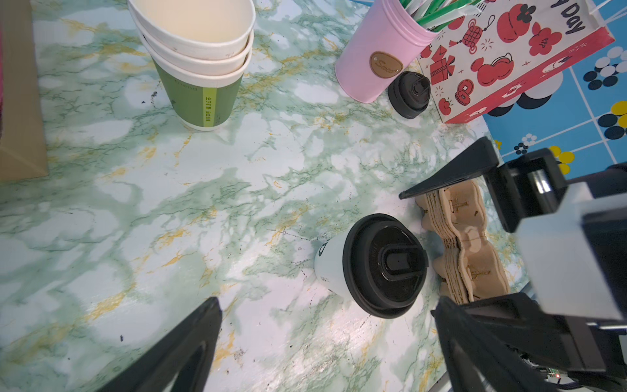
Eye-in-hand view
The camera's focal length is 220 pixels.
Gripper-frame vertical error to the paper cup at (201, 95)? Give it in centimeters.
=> 6.4 centimetres up
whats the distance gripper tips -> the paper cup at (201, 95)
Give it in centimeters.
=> approx 21.1 centimetres
